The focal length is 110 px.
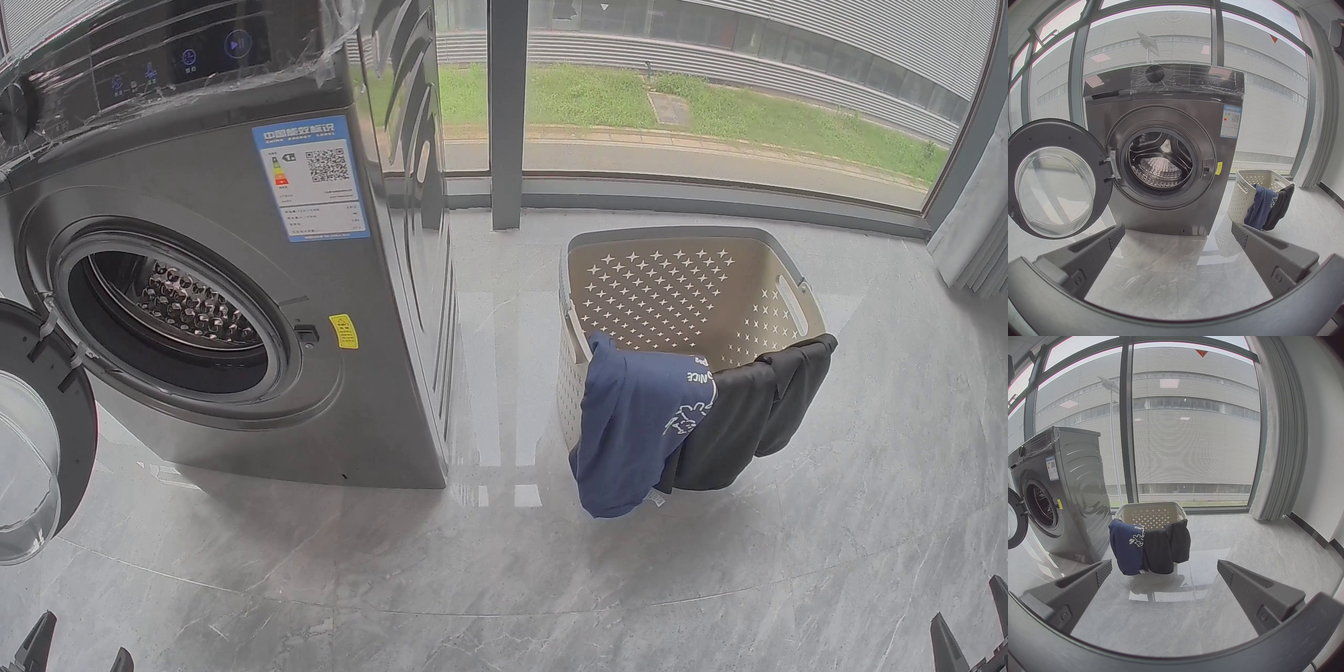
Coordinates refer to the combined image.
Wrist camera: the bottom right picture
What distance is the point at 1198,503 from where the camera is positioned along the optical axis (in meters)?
1.361

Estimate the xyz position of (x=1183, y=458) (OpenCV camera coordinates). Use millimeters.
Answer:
(77, -462, 1117)

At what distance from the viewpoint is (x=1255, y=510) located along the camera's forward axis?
3.912 feet

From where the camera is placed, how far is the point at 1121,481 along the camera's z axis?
1112 millimetres

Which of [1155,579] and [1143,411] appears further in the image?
[1143,411]

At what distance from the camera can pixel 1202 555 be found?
776mm

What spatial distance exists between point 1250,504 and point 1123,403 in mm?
1787

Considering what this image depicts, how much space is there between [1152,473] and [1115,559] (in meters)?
0.873

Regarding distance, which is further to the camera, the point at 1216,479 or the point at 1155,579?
the point at 1216,479

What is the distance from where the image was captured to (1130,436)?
2.956 ft

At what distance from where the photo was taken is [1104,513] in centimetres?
72.5

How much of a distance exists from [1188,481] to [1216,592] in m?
1.020

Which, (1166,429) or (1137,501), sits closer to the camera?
(1166,429)

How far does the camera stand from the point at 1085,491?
1.680 ft

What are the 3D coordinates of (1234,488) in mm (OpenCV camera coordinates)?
(712, -185, 1326)

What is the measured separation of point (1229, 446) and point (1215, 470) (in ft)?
1.001

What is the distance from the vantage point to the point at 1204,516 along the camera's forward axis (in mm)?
1275

